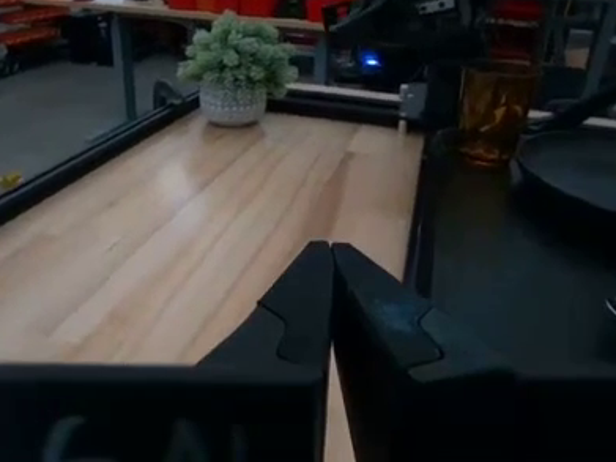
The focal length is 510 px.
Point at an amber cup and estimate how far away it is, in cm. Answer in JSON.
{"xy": [498, 82], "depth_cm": 57.9}
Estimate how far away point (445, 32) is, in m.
0.527
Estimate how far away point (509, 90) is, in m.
0.581
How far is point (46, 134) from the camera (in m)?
3.361
